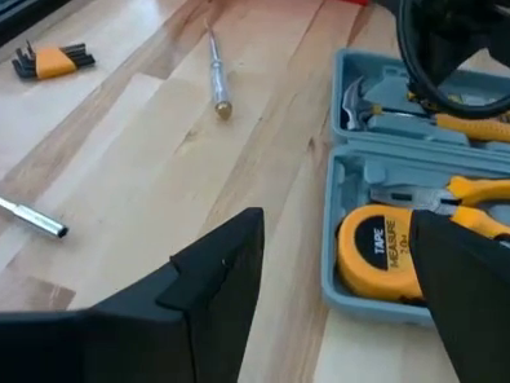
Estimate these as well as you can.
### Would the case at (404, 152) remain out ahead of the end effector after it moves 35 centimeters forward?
no

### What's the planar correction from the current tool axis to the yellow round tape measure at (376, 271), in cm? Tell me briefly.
It's 2.8 centimeters to the right and 8.6 centimeters down.

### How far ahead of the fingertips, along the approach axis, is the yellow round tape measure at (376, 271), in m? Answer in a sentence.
For the fingertips to be even with the yellow round tape measure at (376, 271), the arm must advance 0.101 meters.

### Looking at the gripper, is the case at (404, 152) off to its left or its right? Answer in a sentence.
In this image, the case at (404, 152) sits on the gripper's right.

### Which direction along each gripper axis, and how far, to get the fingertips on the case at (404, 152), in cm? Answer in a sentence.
Move the gripper 6.0 centimeters to the right, 4.7 centimeters down and 19.0 centimeters forward.

